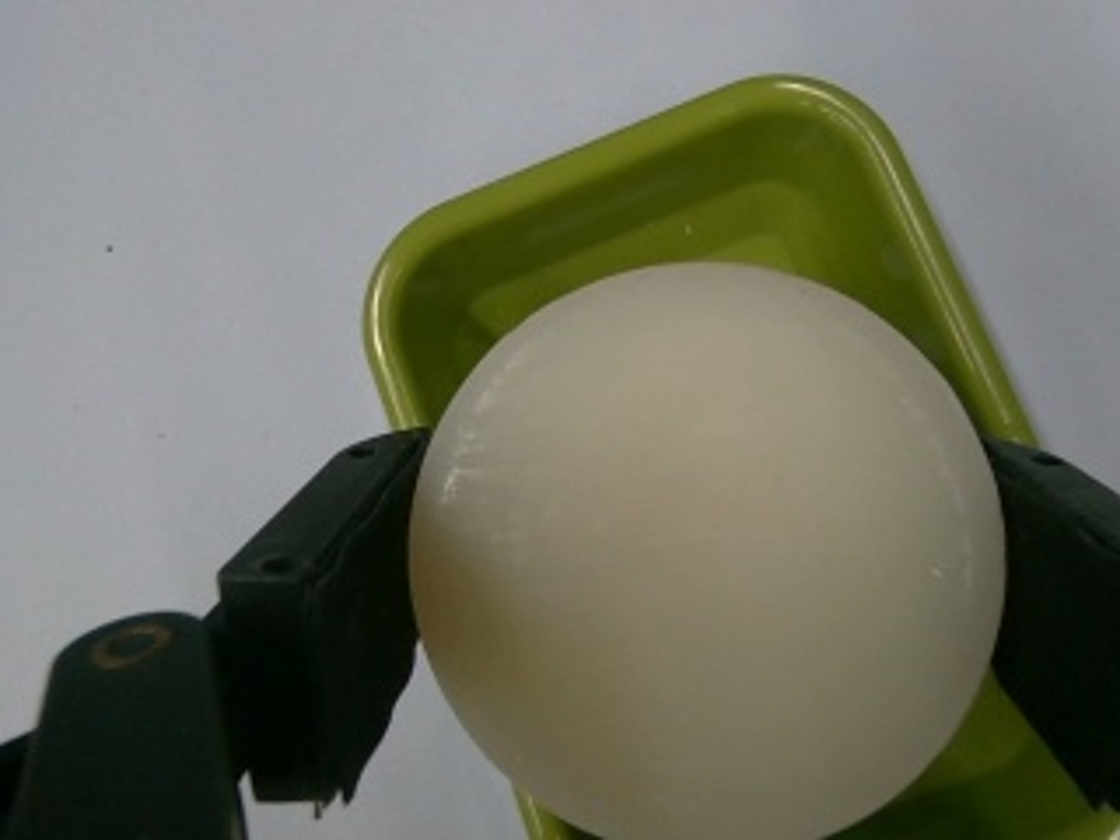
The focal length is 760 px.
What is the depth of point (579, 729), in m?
0.078
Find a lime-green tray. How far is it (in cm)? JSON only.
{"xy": [761, 180], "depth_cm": 13.7}
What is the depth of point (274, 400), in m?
0.163
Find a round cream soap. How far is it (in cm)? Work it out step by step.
Location: (705, 523)
Endpoints: (411, 551), (1002, 551)
Span in pixels = 1002 − 411 = 591 px
Real span ≈ 6.2 cm
Distance = focal length × real span / span in pixels = 760 × 6.2 / 591 = 8.0 cm
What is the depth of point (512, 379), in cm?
8.0
